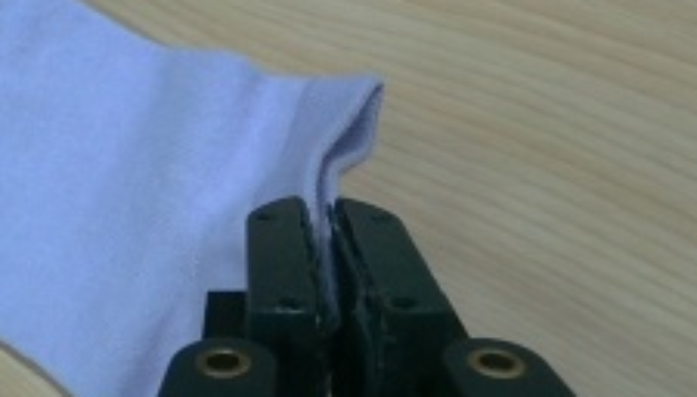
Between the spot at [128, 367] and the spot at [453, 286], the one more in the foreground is the spot at [128, 367].
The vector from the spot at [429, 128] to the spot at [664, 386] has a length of 80 millimetres.
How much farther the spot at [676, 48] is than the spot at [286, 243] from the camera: 106 millimetres.
